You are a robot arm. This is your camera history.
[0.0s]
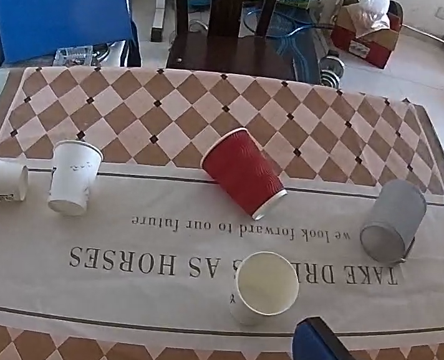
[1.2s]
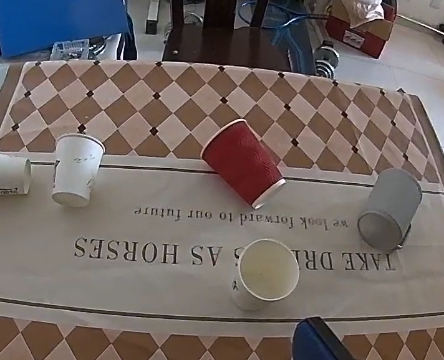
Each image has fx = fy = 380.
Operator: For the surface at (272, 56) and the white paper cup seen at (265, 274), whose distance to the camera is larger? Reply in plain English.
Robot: Between the white paper cup seen at (265, 274) and the surface at (272, 56), the one that lies farther from the camera is the surface at (272, 56).
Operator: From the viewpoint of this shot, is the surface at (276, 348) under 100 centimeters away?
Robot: Yes.
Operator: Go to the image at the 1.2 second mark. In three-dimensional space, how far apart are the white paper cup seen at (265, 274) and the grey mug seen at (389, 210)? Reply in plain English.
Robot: distance from the white paper cup seen at (265, 274) to the grey mug seen at (389, 210) is roughly 21.1 centimeters
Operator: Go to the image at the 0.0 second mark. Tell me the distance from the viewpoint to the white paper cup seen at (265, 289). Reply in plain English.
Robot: Seen from the camera, the white paper cup seen at (265, 289) lies at a depth of 46.8 centimeters.
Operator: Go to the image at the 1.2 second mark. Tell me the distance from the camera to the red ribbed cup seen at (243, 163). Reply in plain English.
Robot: Looking through the camera, the red ribbed cup seen at (243, 163) is about 54.0 centimeters away.
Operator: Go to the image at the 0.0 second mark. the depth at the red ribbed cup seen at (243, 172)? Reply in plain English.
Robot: The picture puts the red ribbed cup seen at (243, 172) at a depth of 52.6 centimeters.
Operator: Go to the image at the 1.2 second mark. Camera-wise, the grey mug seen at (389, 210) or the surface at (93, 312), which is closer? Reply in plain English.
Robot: Of the surface at (93, 312) and the grey mug seen at (389, 210), the one nearer the lens is the surface at (93, 312).
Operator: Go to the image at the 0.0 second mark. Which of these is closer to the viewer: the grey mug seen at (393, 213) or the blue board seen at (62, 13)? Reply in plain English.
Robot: Between the grey mug seen at (393, 213) and the blue board seen at (62, 13), the one that comes first in depth is the grey mug.
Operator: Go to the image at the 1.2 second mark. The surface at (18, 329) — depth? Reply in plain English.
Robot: The camera depth at the surface at (18, 329) is 41.7 centimeters.
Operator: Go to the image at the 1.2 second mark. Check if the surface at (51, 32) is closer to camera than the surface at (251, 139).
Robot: No.
